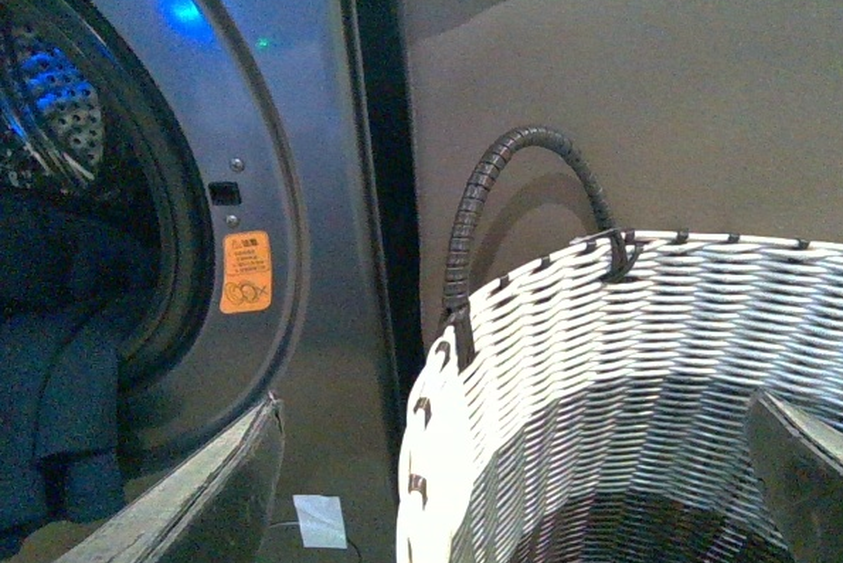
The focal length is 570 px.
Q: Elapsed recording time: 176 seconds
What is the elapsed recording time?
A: 176 seconds
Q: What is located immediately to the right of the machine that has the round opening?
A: A white woven basket is to the right of the machine.
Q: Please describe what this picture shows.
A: A white woven basket with a dark wrapped handle stands beside an open front-loading washing machine with dark fabric hanging from its drum, with the gripper's fingers visible at the lower edges.
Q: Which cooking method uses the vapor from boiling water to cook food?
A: Steaming
Q: how far left-right is the white woven basket at (682, 358) relative to the hand
Report lengths in centimeters. Reply in plain English.
A: Looks like 15.7 cm to the right.
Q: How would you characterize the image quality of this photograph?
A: Dim, grainy and somewhat soft
Q: I need the approach-axis distance from the fingertips to the white woven basket at (682, 358). Report lengths in centimeters. Reply in plain English.
A: The white woven basket at (682, 358): 25.0 cm.
